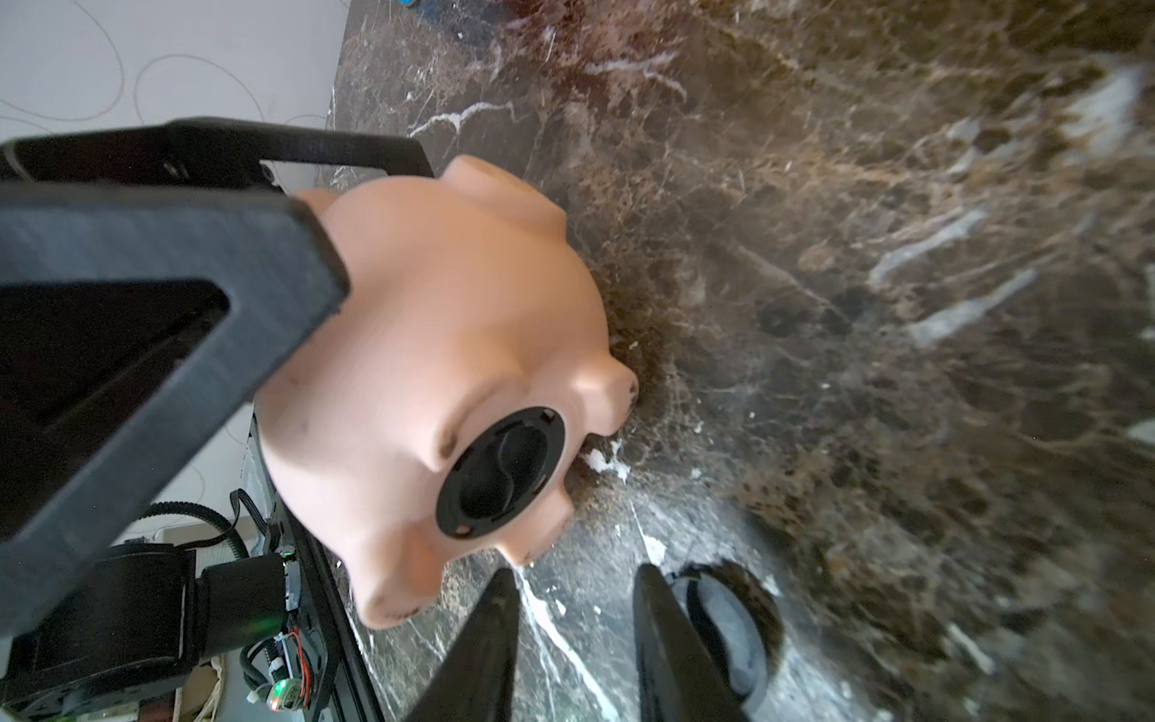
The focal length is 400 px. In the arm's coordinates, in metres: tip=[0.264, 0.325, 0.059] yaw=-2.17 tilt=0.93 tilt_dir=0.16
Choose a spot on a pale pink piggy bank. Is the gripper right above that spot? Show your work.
Pale pink piggy bank: at (427, 417)
Spot straight below the gripper: (680, 547)
Error right in the picture ≈ -0.015 m
Error up in the picture ≈ 0.037 m
Picture right, in the arm's axes = (cos(yaw), sin(yaw)) = (cos(-2.17), sin(-2.17)) = (-0.564, -0.826)
Picture up, in the arm's axes = (-sin(yaw), cos(yaw)) = (0.826, -0.564)
Move = error right × picture right + error up × picture up = -0.015 × (-0.564, -0.826) + 0.037 × (0.826, -0.564) = (0.039, -0.008) m
New position = tip + move = (0.264, 0.325) + (0.039, -0.008) = (0.303, 0.317) m
Length of the move = √(0.039² + (-0.008)²) = 0.040 m
Lined up (within 0.02 m)? 0.040 ≥ 0.02, so no
